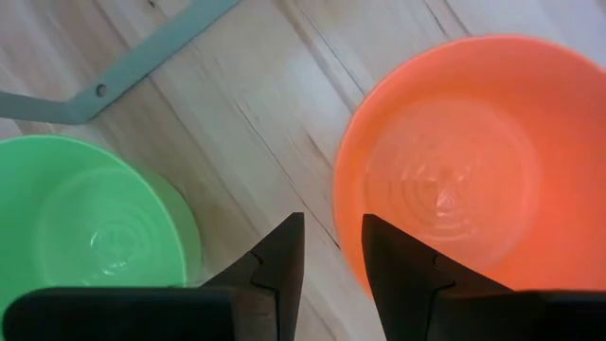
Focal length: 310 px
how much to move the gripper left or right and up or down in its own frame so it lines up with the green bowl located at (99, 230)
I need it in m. Move 0.128 metres left and 0.036 metres down.
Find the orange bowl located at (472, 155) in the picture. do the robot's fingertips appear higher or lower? The robot's fingertips are lower in the picture.
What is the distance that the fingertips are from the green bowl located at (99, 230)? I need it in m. Roughly 0.143 metres.
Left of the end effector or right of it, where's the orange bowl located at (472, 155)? Right!
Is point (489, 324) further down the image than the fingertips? Yes.
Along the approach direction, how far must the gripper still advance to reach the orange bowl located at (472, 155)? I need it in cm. Around 5.3 centimetres to go.
